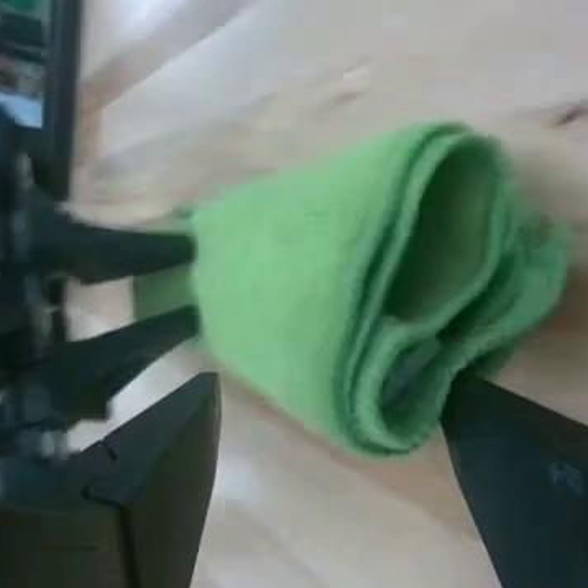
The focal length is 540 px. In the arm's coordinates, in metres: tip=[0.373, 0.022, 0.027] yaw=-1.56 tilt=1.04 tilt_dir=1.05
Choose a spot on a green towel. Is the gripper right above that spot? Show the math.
Green towel: pixel (370, 280)
Spot straight below the gripper: (340, 388)
Offset right in the picture ≈ 0.005 m
Offset up in the picture ≈ 0.022 m
Picture right, in the arm's axes = (cos(yaw), sin(yaw)) = (cos(-1.56), sin(-1.56)) = (0.011, -1.000)
Picture up, in the arm's axes = (-sin(yaw), cos(yaw)) = (1.000, 0.011)
Move = offset right × picture right + offset up × picture up = 0.005 × (0.011, -1.000) + 0.022 × (1.000, 0.011) = (0.022, -0.005) m
Target = tip + move = (0.373, 0.022) + (0.022, -0.005) = (0.395, 0.017) m
Distance to move = √(0.022² + (-0.005)²) = 0.023 m
Lined up (within 0.02 m)? 0.023 ≥ 0.02, so no
